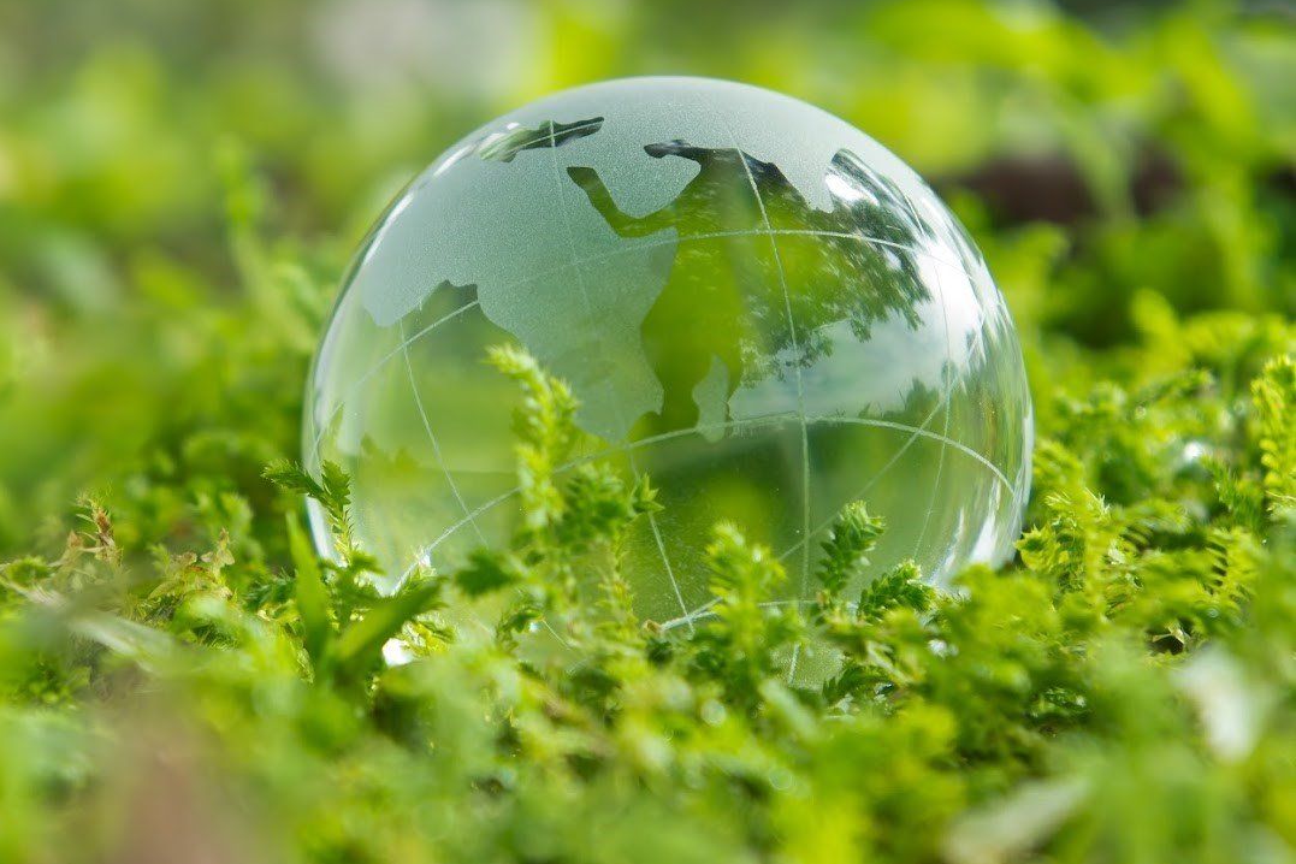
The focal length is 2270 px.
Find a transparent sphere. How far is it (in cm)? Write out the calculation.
Location: (678, 337)
Edge pixels: (333, 313), (1022, 362)
Apparent size = sqrt((1022 - 333)^2 + (362 - 313)^2) = 691 px
Real size: about 5.4 cm
Depth = focal length * real size / apparent size = 2270 * 5.4 / 691 = 17.7 cm
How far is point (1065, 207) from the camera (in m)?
0.323
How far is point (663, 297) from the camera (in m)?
0.176
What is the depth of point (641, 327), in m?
0.175
